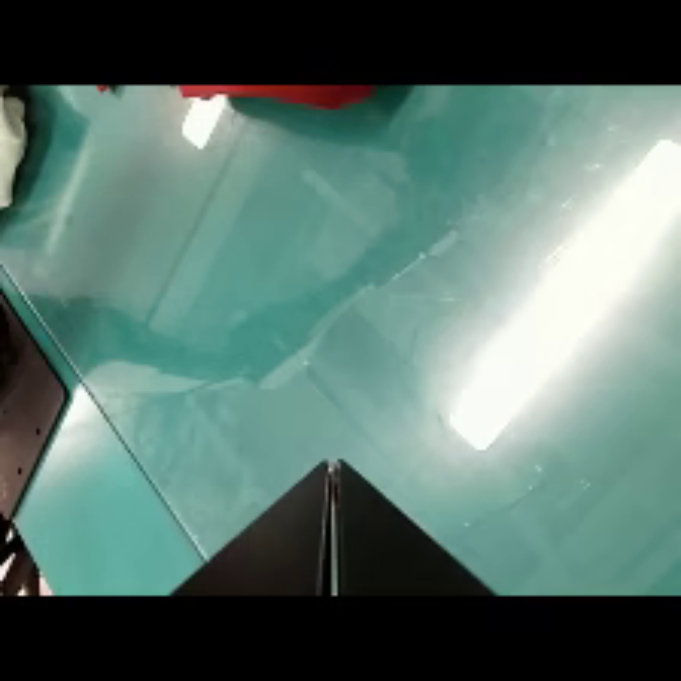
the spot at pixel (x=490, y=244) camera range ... 36.0 cm
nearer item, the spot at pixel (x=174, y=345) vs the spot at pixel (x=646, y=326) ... the spot at pixel (x=646, y=326)
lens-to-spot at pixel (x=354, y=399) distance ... 41.7 cm
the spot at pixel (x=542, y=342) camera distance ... 34.4 cm
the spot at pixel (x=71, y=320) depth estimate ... 60.7 cm
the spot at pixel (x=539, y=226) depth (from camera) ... 34.5 cm
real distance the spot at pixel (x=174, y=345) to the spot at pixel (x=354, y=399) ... 16.7 cm
